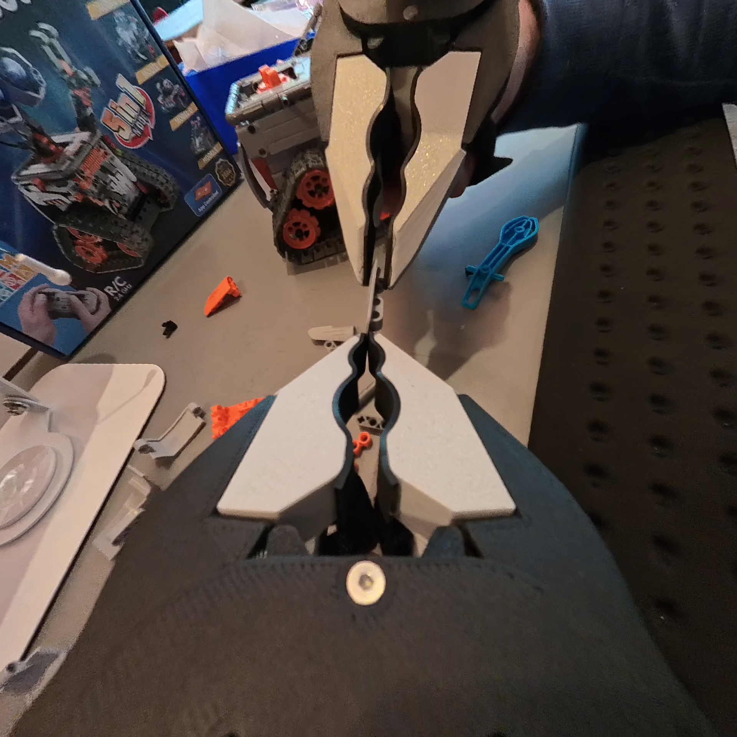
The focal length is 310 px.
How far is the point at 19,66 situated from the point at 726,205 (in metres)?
0.53

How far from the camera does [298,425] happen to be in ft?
0.28

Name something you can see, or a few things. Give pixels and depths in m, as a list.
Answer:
- tracked robot model (287, 159): 0.264 m
- black perforated mat (658, 359): 0.158 m
- orange wedge (221, 295): 0.295 m
- grey table (247, 339): 0.273 m
- kit box (80, 179): 0.296 m

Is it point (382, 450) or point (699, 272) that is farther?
point (699, 272)

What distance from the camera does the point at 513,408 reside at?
0.18 meters

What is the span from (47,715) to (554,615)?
0.229ft

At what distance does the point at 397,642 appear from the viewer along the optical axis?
43 mm

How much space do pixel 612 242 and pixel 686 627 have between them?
7.91 inches

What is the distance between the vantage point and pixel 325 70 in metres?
0.14

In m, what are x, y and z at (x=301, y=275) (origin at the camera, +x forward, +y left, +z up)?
(0.299, 0.065, 0.091)

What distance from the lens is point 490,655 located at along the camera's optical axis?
0.04 m

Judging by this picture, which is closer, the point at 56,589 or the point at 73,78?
the point at 56,589

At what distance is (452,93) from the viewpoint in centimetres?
13.2

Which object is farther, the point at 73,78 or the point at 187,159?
the point at 187,159

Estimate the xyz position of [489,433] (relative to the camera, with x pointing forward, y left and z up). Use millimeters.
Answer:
(82, -32, -17)

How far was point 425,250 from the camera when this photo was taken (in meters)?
0.27

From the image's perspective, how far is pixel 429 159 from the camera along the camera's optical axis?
0.437 ft

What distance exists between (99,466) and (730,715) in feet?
1.16
